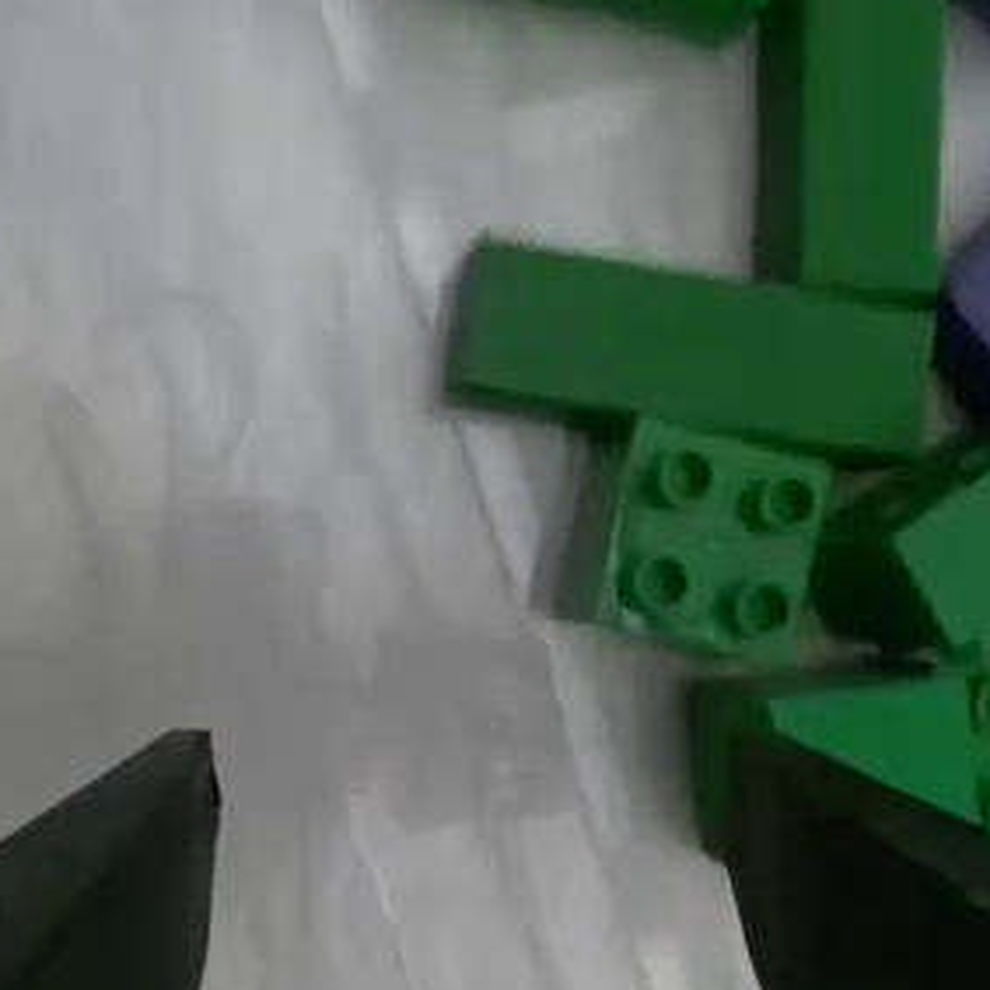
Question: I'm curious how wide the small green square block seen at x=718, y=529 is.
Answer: Around 1.3 inches.

